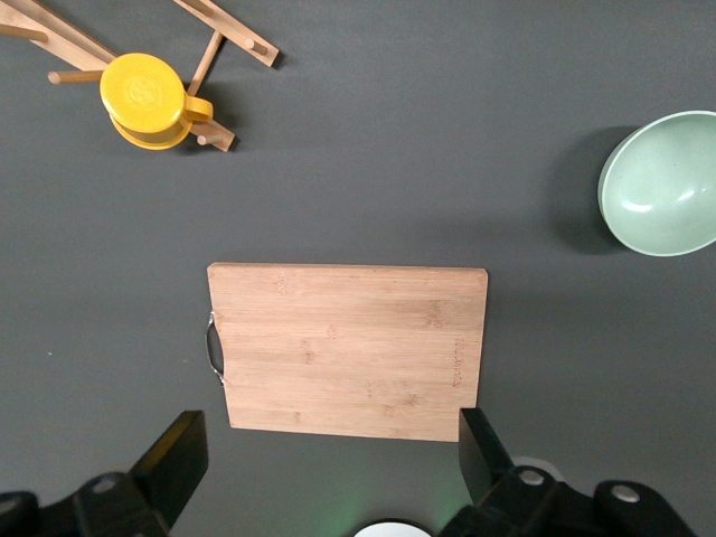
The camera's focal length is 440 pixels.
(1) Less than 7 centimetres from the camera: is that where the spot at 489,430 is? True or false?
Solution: false
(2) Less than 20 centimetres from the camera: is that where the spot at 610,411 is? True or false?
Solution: false
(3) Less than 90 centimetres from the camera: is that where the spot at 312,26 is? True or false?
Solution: true
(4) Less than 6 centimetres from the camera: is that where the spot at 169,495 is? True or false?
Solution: false
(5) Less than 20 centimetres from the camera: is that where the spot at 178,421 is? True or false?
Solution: true
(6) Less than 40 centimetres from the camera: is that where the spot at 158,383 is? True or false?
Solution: false
